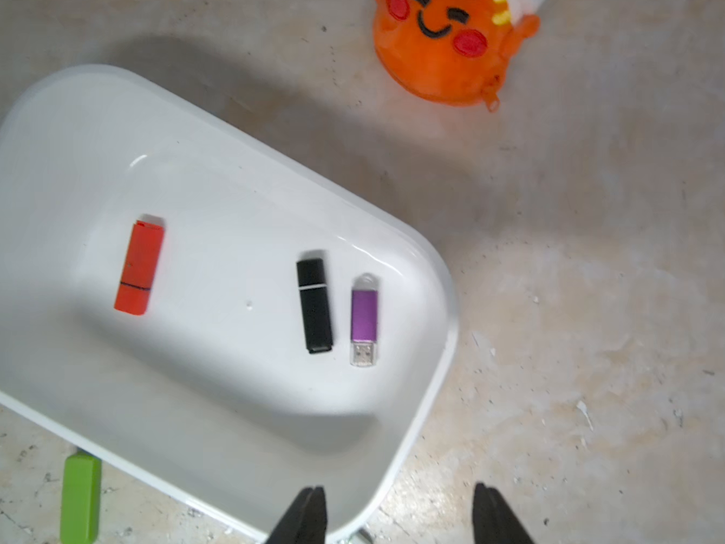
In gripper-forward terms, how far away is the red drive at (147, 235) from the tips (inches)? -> 6.5
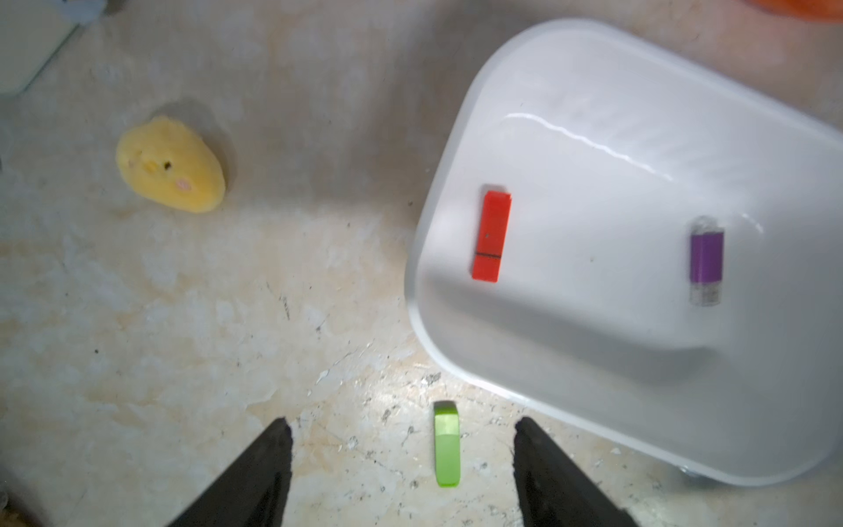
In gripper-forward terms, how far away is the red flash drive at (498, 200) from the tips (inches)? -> 4.9
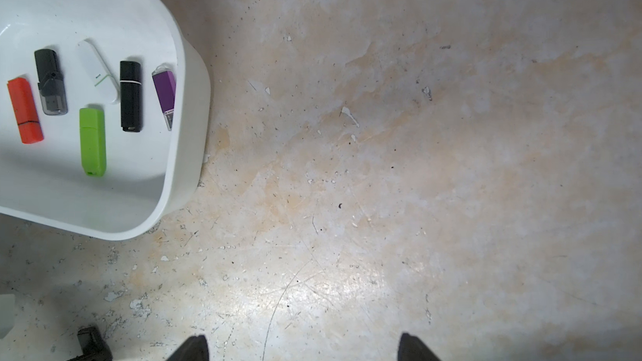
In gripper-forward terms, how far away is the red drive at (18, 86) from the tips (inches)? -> 7.9
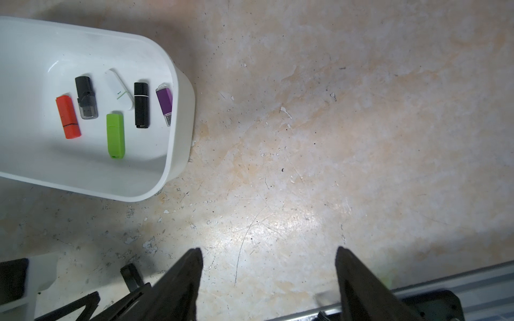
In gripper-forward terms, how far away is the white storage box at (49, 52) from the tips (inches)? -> 8.3
